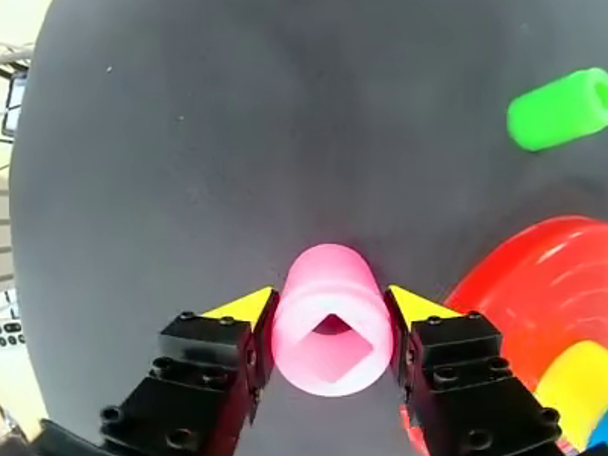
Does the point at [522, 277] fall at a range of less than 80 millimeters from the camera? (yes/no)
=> no
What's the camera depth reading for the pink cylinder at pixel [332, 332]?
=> 94 millimeters
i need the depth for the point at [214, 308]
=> 142 millimeters
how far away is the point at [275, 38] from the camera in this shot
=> 126 millimeters
